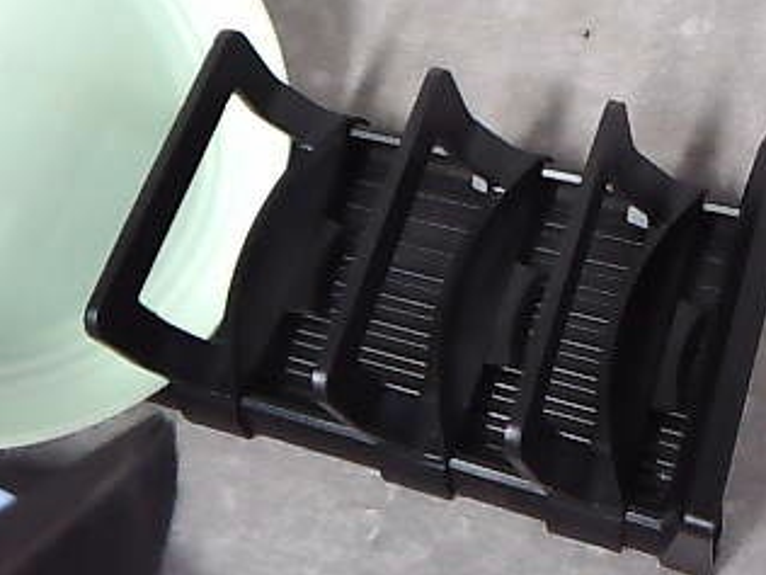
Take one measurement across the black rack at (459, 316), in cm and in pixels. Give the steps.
Actual size ≈ 17.7 cm
Edges: (136, 203), (755, 344)
Size in pixels = sqrt((755 - 136)^2 + (344 - 203)^2) = 635 px
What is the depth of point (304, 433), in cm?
35.1
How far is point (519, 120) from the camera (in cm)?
40.0
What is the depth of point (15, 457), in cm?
37.7
